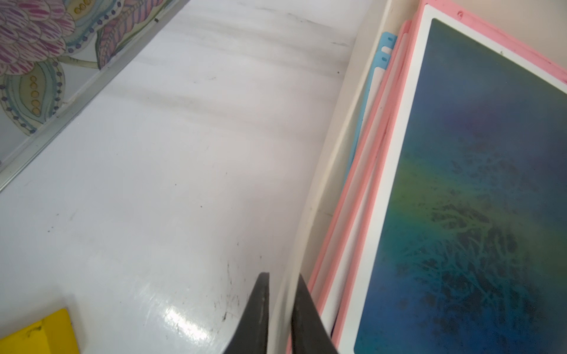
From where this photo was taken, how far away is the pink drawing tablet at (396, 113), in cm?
Roughly 12.9 cm.
